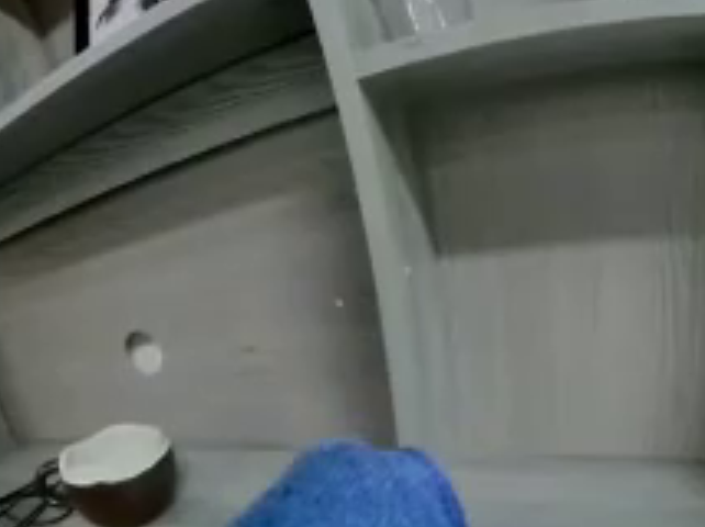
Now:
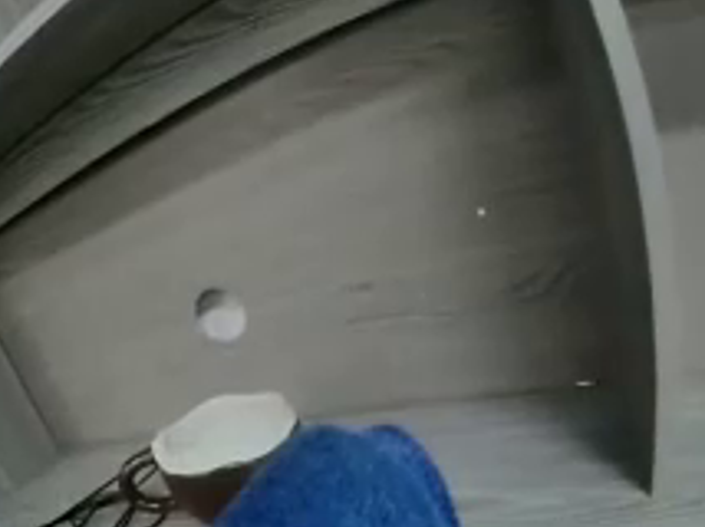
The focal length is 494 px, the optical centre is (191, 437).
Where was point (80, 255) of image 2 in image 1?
[41, 286]
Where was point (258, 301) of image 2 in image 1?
[172, 347]
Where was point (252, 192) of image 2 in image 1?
[170, 261]
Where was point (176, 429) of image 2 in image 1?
[81, 446]
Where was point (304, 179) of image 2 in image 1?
[209, 257]
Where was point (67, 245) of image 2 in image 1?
[31, 276]
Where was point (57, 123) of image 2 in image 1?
[26, 180]
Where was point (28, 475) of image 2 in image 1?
out of view
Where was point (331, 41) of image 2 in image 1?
[234, 147]
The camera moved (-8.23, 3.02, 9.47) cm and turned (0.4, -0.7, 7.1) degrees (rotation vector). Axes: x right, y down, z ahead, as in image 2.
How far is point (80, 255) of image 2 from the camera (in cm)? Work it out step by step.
In image 1: (41, 286)
Lens distortion: too large to triangulate
Estimated depth ~ 47.6 cm
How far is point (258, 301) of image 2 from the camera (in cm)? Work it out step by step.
In image 1: (172, 347)
Lens distortion: small
Corrected for the turn = (172, 347) rotated by (-0.4, 0.7, -7.1) degrees = (167, 353)
Parallax in x = 167 - 258 = -91 px
Pixels from centre = 167 - 191 = -24 px
Depth = (focal length * move right - pixels from centre * move ahead) / parallax = (494 * (-8.23) - (-24) * 9.47) / (-91) = (-4065.62 - (-227.28)) / (-91) = -3838.34 / (-91) = 42.2 cm
